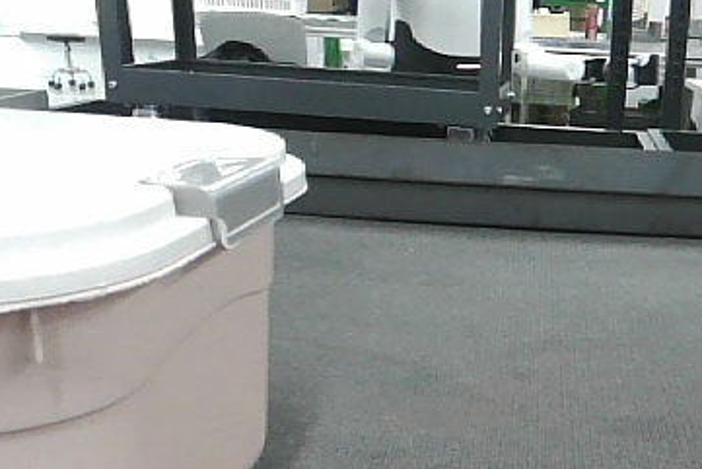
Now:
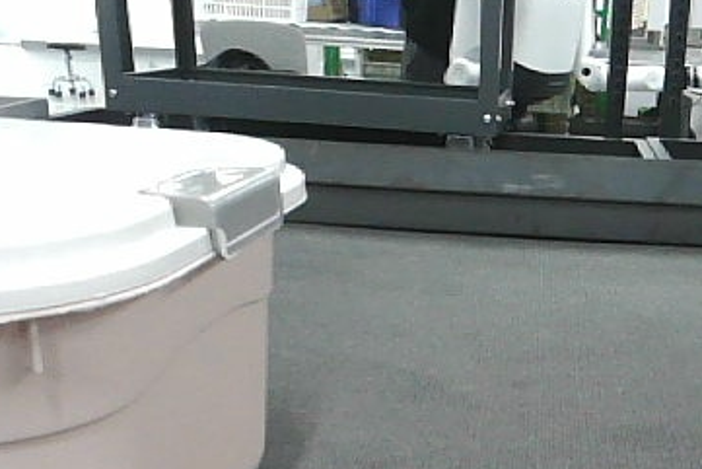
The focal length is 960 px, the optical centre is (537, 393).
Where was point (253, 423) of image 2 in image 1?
[254, 413]
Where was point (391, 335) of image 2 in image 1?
[392, 327]
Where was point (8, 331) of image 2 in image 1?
[9, 321]
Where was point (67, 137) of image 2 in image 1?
[66, 128]
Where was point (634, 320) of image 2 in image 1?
[635, 311]
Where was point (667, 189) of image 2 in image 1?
[668, 181]
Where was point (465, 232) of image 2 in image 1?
[466, 224]
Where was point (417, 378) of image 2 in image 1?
[417, 369]
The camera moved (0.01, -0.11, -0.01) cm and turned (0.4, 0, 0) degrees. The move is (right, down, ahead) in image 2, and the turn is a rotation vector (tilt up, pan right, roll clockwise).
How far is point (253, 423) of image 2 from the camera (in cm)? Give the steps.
Same point in image 1: (254, 413)
Lens distortion: small
With the camera's turn undone = (254, 413) rotated by (-0.4, 0, 0) degrees = (254, 420)
Shift in y = 420 - 423 = -3 px, too small to triangulate
Depth ≈ 43.2 cm
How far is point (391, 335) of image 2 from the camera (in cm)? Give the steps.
Same point in image 1: (392, 327)
Lens distortion: small
With the camera's turn undone = (392, 327) rotated by (-0.4, 0, 0) degrees = (392, 334)
Shift in x = 392 - 391 = 1 px, too small to triangulate
Depth ≈ 69.2 cm
